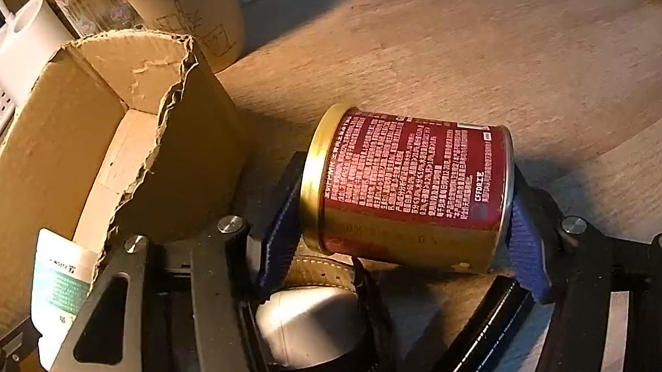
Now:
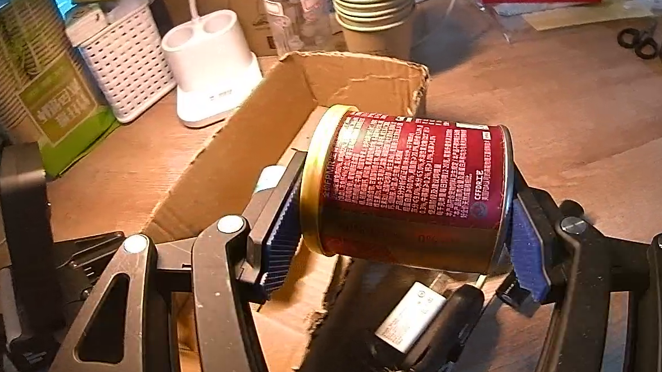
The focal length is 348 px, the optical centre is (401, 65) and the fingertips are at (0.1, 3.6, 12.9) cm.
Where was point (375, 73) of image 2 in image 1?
[150, 59]
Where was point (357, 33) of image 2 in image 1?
out of view
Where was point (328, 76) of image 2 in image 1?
[112, 69]
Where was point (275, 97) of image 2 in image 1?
[53, 113]
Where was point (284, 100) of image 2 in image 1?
[70, 114]
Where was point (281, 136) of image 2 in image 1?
[80, 163]
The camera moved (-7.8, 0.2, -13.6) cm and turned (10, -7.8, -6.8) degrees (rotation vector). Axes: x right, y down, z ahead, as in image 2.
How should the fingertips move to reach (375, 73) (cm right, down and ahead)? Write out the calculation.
Match in image 1: (150, 59)
Lens distortion: too large to triangulate
Estimated depth ~ 28.2 cm
Right of the camera = (x - centre x) * depth / focal length = (375 - 401) * 28.2 / 348 = -2.1 cm
Down from the camera = (y - centre y) * depth / focal length = (73 - 65) * 28.2 / 348 = 0.6 cm
Offset = (right, down, depth) - fingertips = (-2.1, 0.6, 28.2) - (0.1, 3.6, 12.9) = (-2.2, -3.0, 15.3) cm
Is that point where the fingertips would close? no
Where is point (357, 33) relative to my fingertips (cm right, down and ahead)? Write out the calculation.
Match in image 1: out of view, so can't triangulate
Estimated depth ~ 29.3 cm
Right of the camera = (x - centre x) * depth / focal length = (357 - 401) * 29.3 / 348 = -3.7 cm
Down from the camera = (y - centre y) * depth / focal length = (33 - 65) * 29.3 / 348 = -2.7 cm
Offset = (right, down, depth) - fingertips = (-3.7, -2.7, 29.3) - (0.1, 3.6, 12.9) = (-3.8, -6.3, 16.4) cm
Is that point where the fingertips would close? no
